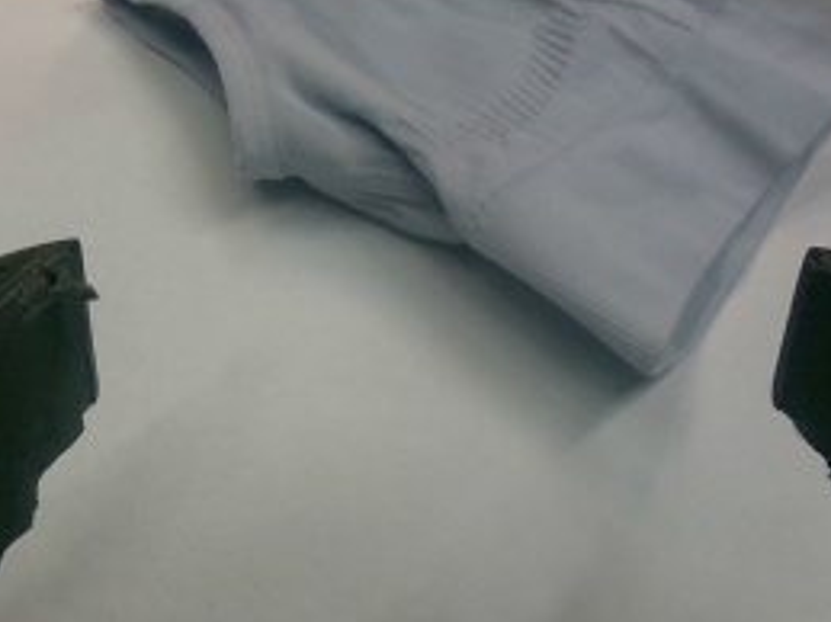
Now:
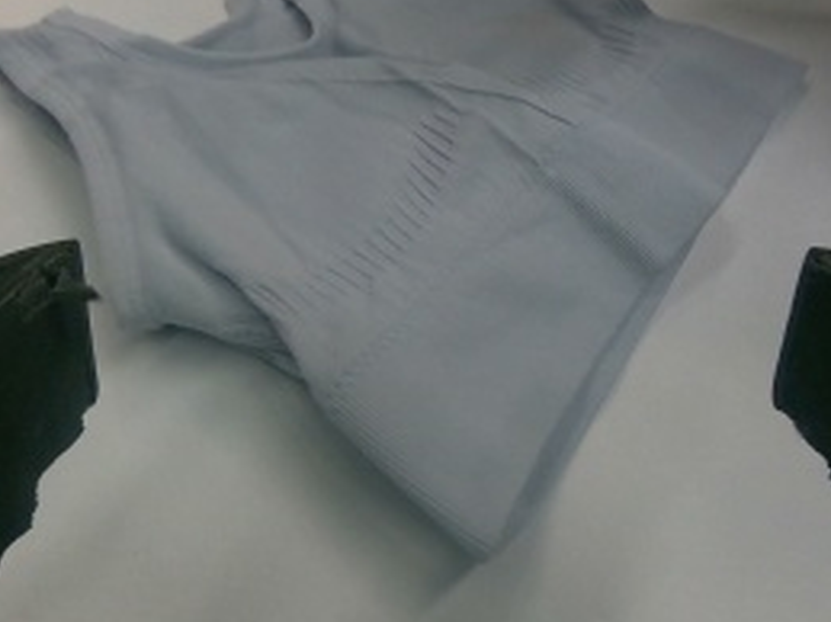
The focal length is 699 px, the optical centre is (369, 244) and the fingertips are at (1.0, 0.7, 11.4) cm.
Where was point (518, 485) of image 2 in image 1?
[672, 317]
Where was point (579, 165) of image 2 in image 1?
[700, 65]
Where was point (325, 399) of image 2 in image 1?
[468, 219]
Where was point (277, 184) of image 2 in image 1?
[400, 61]
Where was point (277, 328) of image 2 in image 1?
[413, 159]
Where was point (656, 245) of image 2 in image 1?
[783, 140]
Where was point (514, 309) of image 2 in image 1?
[645, 182]
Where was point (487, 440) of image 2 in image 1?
[637, 272]
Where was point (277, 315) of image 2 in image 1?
[415, 146]
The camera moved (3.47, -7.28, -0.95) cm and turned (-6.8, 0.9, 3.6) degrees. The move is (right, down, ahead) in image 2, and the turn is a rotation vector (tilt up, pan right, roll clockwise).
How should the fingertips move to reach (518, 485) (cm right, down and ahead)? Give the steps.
Same point in image 1: (672, 317)
Lens distortion: small
Without the rotation = (672, 317) rotated by (6.8, -0.9, -3.6) degrees = (659, 215)
Disparity in y = 215 - 485 = -270 px
Pixels from centre = 215 - 244 = -29 px
Depth = (focal length * move down - pixels from centre * move ahead) / disparity = (699 * (-7.28) - (-29) * (-0.95)) / (-270) = (-5088.72 - 27.55) / (-270) = -5116.27 / (-270) = 18.9 cm
Right of the camera = (x - centre x) * depth / focal length = (518 - 369) * 18.9 / 699 = 4.0 cm
Down from the camera = (y - centre y) * depth / focal length = (485 - 244) * 18.9 / 699 = 6.5 cm
From the fingertips = (right, down, depth) - fingertips = (4.0, 6.5, 18.9) - (1.0, 0.7, 11.4) = (3.0, 5.8, 7.5) cm
Between the fingers? no
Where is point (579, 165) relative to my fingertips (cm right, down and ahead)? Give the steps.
Same point in image 1: (700, 65)
Lens distortion: small
Without the rotation = (700, 65) rotated by (6.8, -0.9, -3.6) degrees = (685, -46)
Disparity in y = -46 - 165 = -211 px
Pixels from centre = -46 - 244 = -290 px
Depth = (focal length * move down - pixels from centre * move ahead) / disparity = (699 * (-7.28) - (-290) * (-0.95)) / (-211) = (-5088.72 - 275.5) / (-211) = -5364.22 / (-211) = 25.4 cm
Right of the camera = (x - centre x) * depth / focal length = (579 - 369) * 25.4 / 699 = 7.6 cm
Down from the camera = (y - centre y) * depth / focal length = (165 - 244) * 25.4 / 699 = -2.9 cm
From the fingertips = (right, down, depth) - fingertips = (7.6, -2.9, 25.4) - (1.0, 0.7, 11.4) = (6.6, -3.6, 14.0) cm
Between the fingers? no
